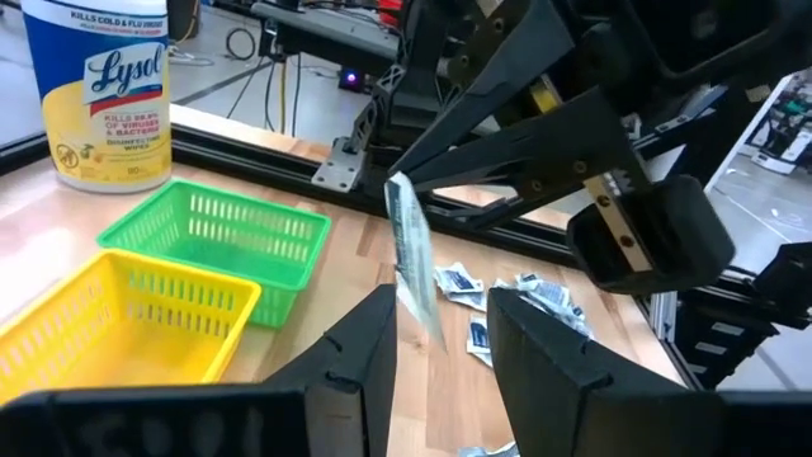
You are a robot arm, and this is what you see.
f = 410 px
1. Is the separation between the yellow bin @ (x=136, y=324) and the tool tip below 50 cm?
Yes
